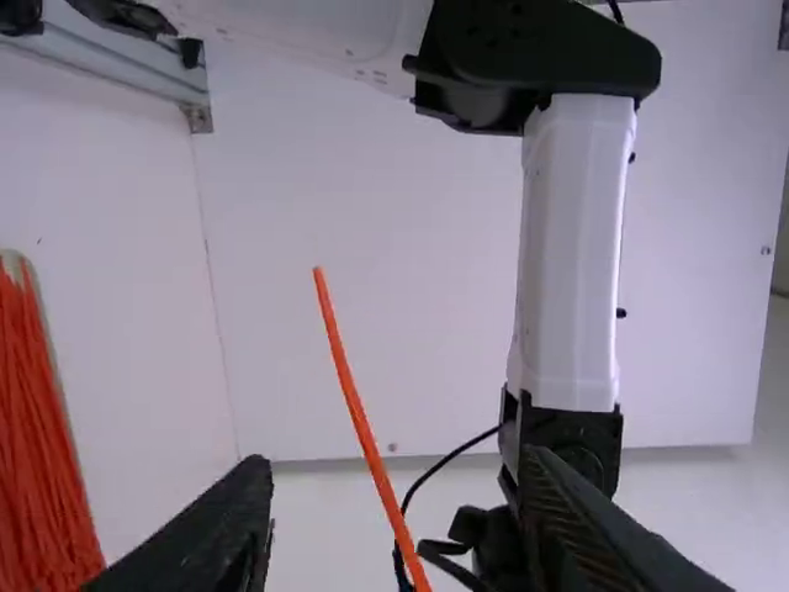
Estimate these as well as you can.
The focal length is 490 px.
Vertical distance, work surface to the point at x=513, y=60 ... 41 cm
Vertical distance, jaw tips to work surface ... 35 cm
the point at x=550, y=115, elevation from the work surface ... 43 cm
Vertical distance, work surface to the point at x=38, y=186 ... 0 cm
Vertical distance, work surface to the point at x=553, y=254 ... 43 cm
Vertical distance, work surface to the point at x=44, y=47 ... 3 cm
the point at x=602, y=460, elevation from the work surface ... 46 cm
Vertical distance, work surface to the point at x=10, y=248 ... 0 cm
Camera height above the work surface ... 35 cm
